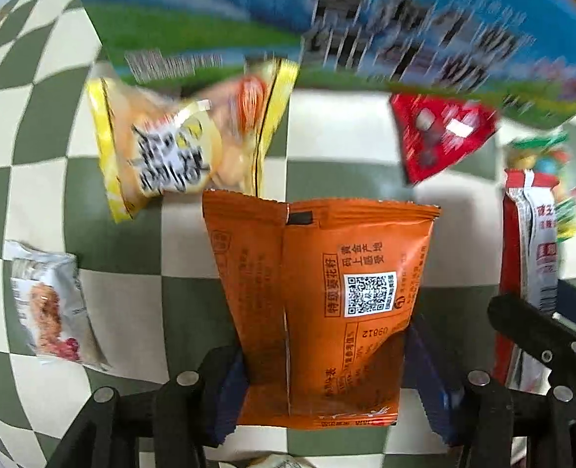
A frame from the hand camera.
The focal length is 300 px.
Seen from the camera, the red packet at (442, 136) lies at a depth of 18.2 centimeters.
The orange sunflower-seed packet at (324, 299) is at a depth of 9.1 centimeters.
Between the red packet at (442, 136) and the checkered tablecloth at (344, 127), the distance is 7.0 centimeters.
